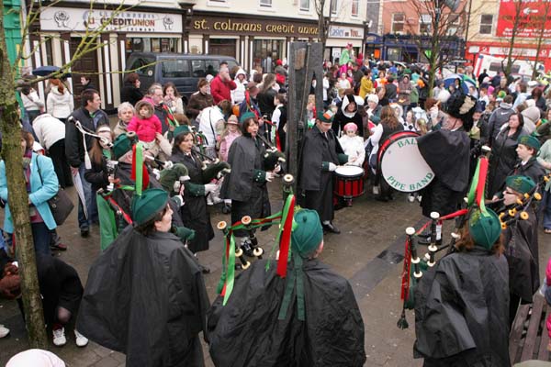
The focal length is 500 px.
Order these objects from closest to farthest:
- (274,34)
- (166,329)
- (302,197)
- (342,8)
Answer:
(166,329) → (302,197) → (274,34) → (342,8)

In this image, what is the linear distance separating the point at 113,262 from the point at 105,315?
0.38 meters

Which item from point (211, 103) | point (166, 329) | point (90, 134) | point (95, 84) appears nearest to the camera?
point (166, 329)

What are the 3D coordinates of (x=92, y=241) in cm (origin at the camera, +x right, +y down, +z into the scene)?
(-260, 83, 713)

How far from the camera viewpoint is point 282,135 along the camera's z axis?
10.6 meters

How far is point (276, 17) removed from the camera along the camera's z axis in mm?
24875

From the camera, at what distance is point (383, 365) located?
15.3 ft

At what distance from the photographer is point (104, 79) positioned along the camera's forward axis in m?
17.0

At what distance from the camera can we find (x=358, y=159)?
833cm

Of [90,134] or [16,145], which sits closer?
[16,145]

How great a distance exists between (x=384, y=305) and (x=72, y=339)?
11.0ft

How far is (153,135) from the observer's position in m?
7.32

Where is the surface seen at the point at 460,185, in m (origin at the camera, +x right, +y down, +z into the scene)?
(2.57, 0.03, 6.97)

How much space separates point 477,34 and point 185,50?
29.2 metres

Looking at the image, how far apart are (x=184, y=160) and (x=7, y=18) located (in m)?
9.42

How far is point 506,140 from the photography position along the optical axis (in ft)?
27.4

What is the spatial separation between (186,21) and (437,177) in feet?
50.1

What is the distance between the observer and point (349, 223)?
841 cm

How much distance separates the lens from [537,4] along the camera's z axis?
30000mm

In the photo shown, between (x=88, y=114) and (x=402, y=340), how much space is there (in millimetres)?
5147

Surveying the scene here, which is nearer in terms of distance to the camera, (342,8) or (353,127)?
(353,127)

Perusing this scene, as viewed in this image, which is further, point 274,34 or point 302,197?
point 274,34

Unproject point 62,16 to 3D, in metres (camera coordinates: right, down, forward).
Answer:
(-6.53, -5.12, 15.41)
